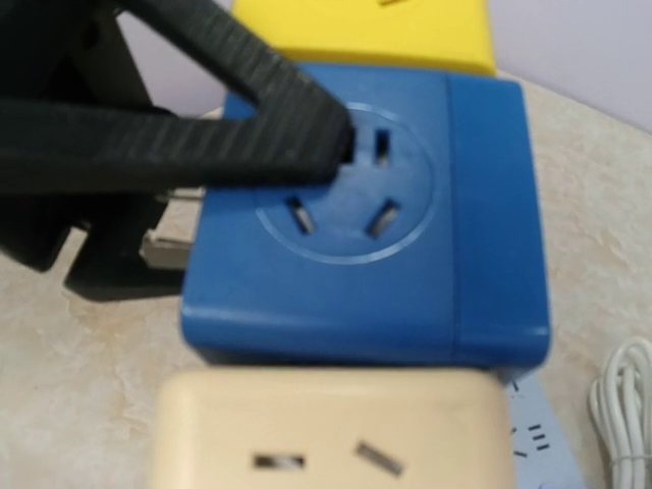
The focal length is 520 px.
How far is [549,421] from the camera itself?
10.84 inches

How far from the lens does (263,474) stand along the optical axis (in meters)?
0.07

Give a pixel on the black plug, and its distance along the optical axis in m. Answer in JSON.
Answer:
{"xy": [102, 260], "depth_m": 0.144}

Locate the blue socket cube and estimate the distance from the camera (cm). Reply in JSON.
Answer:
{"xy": [408, 265], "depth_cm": 8.0}

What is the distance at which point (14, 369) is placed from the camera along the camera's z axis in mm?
363

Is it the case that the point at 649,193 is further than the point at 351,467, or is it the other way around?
the point at 649,193

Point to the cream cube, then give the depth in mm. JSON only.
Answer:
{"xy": [326, 428], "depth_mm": 72}

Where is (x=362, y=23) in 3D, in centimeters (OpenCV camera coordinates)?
(0.9, -4.6, 10.4)

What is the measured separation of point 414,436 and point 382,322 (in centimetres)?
1.7

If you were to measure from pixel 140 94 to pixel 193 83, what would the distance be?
1.656 ft

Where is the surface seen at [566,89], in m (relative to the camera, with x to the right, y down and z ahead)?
(0.305, -0.193, 0.594)

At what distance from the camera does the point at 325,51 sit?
0.10 metres

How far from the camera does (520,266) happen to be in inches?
3.13

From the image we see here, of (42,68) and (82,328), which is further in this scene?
(82,328)

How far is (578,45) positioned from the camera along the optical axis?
0.55 metres

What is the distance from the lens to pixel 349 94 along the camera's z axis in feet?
0.31

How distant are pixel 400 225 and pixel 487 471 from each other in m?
0.04

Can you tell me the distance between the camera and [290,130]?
0.09 meters

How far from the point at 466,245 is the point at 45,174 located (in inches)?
2.76

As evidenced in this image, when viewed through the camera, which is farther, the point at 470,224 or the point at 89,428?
the point at 89,428
